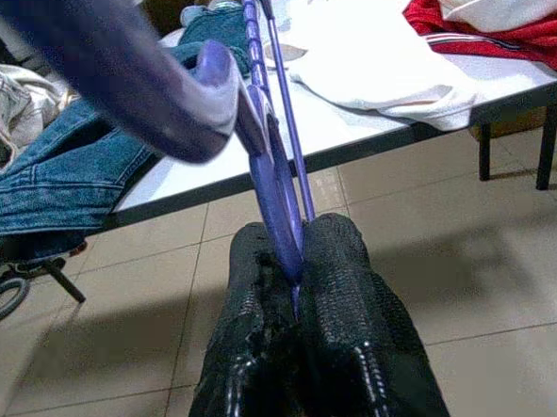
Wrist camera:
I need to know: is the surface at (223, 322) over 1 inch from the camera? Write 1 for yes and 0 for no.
1
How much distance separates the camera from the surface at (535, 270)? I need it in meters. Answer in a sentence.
The surface at (535, 270) is at a depth of 0.878 meters.
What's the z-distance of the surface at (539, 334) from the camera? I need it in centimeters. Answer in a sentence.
The camera sees the surface at (539, 334) at a depth of 78.0 centimeters.
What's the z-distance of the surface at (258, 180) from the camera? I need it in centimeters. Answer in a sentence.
Seen from the camera, the surface at (258, 180) lies at a depth of 6.9 centimeters.
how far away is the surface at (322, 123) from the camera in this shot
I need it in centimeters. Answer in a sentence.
The surface at (322, 123) lies at roughly 29.7 centimeters from the camera.
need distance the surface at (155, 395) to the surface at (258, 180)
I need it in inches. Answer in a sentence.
The straight-line distance between the surface at (155, 395) and the surface at (258, 180) is 40.4 inches.
